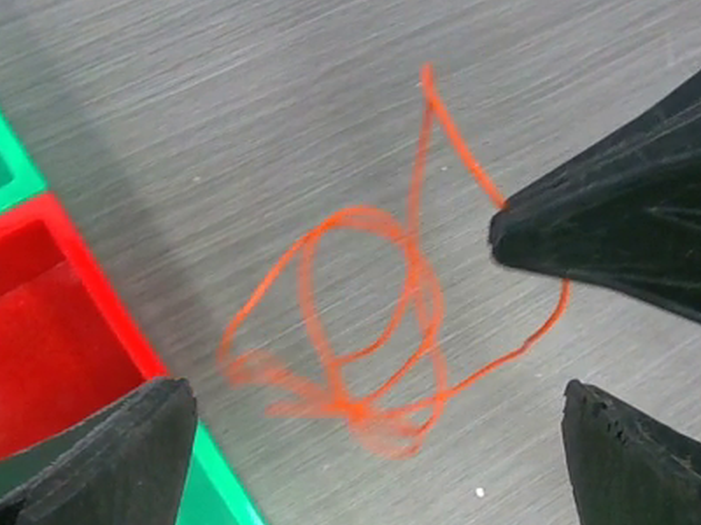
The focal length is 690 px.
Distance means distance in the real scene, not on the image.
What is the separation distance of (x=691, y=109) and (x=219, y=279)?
31.7 cm

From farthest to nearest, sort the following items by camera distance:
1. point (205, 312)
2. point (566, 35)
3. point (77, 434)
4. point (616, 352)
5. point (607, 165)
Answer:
1. point (566, 35)
2. point (616, 352)
3. point (205, 312)
4. point (607, 165)
5. point (77, 434)

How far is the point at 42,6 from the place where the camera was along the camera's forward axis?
16.56 inches

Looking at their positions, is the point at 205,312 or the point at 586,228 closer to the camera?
the point at 586,228

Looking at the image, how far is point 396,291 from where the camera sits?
42.3 cm

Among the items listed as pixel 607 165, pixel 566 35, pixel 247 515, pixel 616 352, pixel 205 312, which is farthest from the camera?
pixel 566 35

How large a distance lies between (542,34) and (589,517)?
0.413m

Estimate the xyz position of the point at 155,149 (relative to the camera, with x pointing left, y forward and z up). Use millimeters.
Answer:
(114, 415, 65)

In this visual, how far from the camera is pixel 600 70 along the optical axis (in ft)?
1.560

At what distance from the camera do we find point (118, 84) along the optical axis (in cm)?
41.9

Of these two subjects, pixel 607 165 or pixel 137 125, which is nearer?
pixel 607 165

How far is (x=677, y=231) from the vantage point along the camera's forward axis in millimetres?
133

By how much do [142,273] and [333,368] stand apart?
0.401 ft

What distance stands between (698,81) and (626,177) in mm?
22

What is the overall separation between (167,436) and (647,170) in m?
0.102

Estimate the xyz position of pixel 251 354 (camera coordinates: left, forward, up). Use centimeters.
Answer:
(5.7, 40.1, -5.4)

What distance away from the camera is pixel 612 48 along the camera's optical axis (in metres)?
0.480

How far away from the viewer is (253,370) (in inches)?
15.74

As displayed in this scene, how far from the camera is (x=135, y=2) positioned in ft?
1.412

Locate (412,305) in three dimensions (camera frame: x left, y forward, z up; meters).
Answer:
(-0.039, 0.422, -0.027)

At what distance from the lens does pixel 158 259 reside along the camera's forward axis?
0.403 metres

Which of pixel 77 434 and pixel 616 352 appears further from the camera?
pixel 616 352

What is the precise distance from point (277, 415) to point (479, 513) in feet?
0.446
